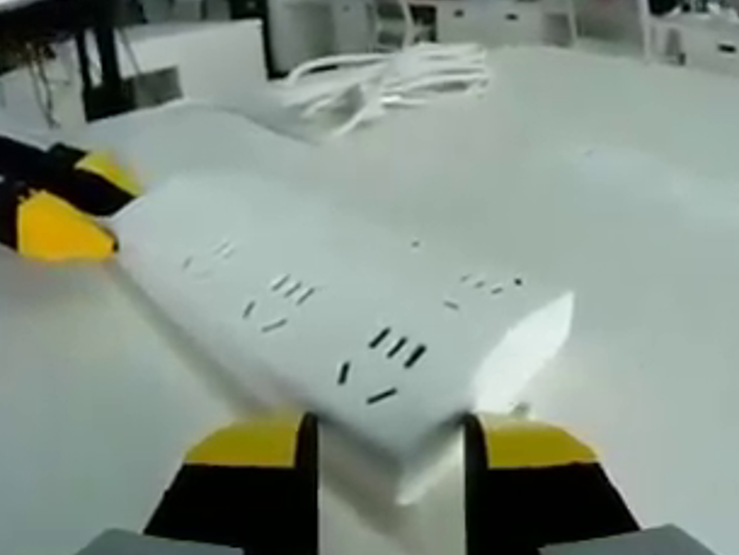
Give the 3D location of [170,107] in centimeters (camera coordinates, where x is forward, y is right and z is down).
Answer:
(57.9, -25.0, -20.3)

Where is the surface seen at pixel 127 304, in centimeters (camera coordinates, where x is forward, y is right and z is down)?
(22.5, -11.5, 1.6)

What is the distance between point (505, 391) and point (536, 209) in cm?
15.0

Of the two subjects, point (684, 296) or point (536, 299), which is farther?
point (684, 296)

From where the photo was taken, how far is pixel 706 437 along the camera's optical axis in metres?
0.13

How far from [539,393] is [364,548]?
0.08 meters

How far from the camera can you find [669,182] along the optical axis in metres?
0.29

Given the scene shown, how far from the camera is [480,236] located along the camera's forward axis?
0.26 meters

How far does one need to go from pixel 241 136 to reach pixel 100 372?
0.31 m

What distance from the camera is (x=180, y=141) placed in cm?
44.6

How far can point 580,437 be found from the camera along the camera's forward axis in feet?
0.47

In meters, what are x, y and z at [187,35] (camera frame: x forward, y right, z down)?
(1.840, -0.763, -0.966)

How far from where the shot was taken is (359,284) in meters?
0.19

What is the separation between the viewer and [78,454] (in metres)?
0.15

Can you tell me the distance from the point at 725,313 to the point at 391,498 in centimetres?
15.7

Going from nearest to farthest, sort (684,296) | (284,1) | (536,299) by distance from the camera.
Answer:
(536,299), (684,296), (284,1)

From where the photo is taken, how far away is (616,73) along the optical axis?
2.008ft

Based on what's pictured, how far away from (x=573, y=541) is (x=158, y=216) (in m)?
0.23

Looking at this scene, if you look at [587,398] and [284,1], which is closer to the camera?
[587,398]

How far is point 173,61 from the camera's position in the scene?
1.84 meters

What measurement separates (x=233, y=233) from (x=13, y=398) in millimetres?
123

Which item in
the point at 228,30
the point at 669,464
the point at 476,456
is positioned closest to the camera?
the point at 476,456

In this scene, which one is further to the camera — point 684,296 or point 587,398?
point 684,296
